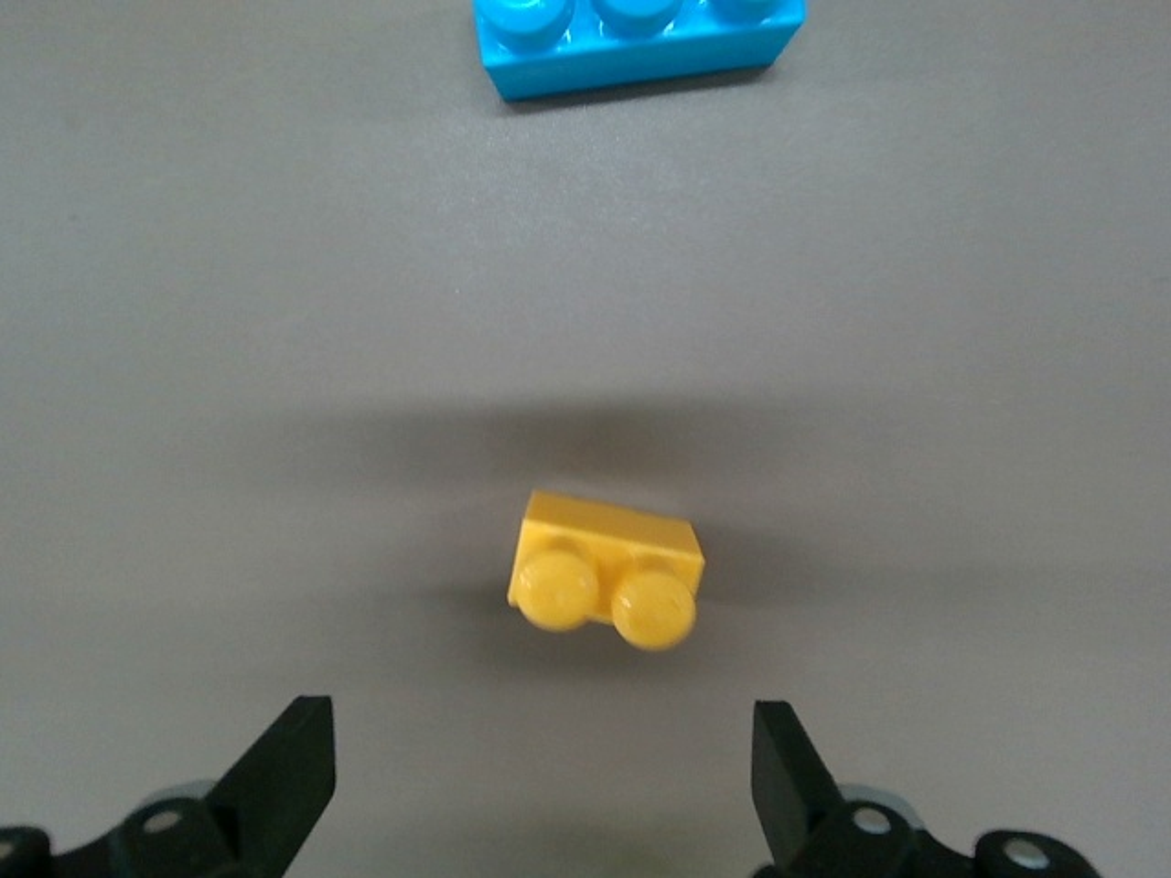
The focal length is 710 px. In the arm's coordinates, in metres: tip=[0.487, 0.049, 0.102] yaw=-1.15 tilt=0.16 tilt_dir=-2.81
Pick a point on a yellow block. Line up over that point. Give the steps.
Yellow block: pixel (595, 562)
Going straight down, the gripper lands at: (561, 591)
Gap right in the picture ~ 0.011 m
Gap up in the picture ~ 0.005 m
Picture right, in the arm's axes = (cos(yaw), sin(yaw)) = (cos(-1.15), sin(-1.15)) = (0.408, -0.913)
Picture up, in the arm's axes = (-sin(yaw), cos(yaw)) = (0.913, 0.408)
Move = gap right * picture right + gap up * picture up = 0.011 * (0.408, -0.913) + 0.005 * (0.913, 0.408) = (0.009, -0.008) m
Target = tip + move = (0.487, 0.049) + (0.009, -0.008) = (0.496, 0.041) m
Distance to move = sqrt(0.009**2 + (-0.008)**2) = 0.012 m
Already lined up (within 0.02 m)? 0.012 < 0.02, so yes
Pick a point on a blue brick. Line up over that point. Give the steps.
Blue brick: pixel (542, 46)
Going straight down, the gripper lands at: (561, 591)
Gap right in the picture ~ 0.000 m
Gap up in the picture ~ 0.161 m
Picture right, in the arm's axes = (cos(yaw), sin(yaw)) = (cos(-1.15), sin(-1.15)) = (0.408, -0.913)
Picture up, in the arm's axes = (-sin(yaw), cos(yaw)) = (0.913, 0.408)
Move = gap right * picture right + gap up * picture up = 0.000 * (0.408, -0.913) + 0.161 * (0.913, 0.408) = (0.147, 0.066) m
Target = tip + move = (0.487, 0.049) + (0.147, 0.066) = (0.634, 0.115) m
Distance to move = sqrt(0.147**2 + 0.066**2) = 0.161 m
Already lined up (within 0.02 m)? 0.161 >= 0.02, so no
